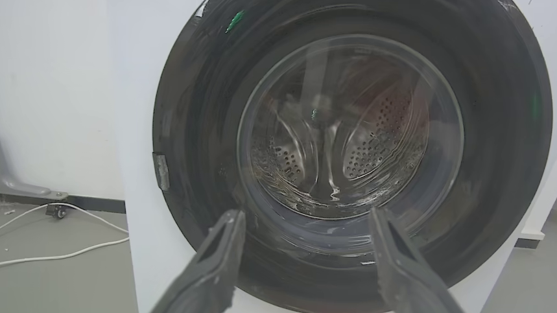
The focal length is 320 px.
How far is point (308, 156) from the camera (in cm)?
47.9
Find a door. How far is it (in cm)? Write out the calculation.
Pixel: (503, 137)
Opposite edges: (153, 145), (549, 145)
Span in the image = 549 - 153 = 396 px
Actual span ~ 47.9 cm
Distance = focal length * actual span / span in the image = 320 * 47.9 / 396 = 38.7 cm
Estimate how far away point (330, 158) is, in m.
0.484
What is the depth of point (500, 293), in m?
0.978
